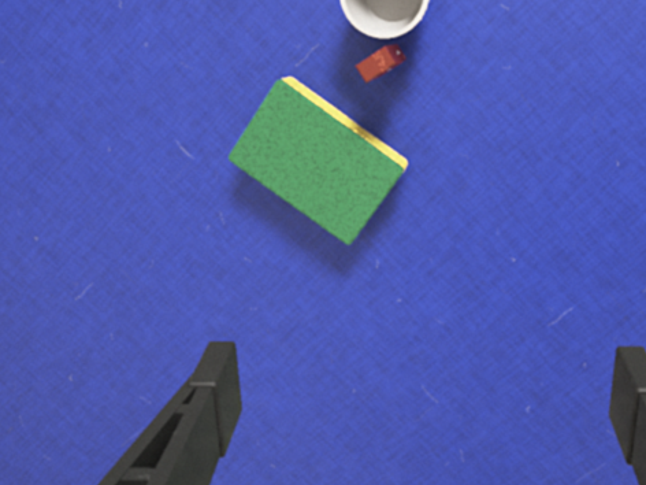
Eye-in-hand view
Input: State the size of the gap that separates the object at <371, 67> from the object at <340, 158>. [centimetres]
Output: 3.2 centimeters
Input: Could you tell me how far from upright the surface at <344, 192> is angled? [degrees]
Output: 90°
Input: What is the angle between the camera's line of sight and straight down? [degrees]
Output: 21°
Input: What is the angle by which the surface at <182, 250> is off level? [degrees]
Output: 0°
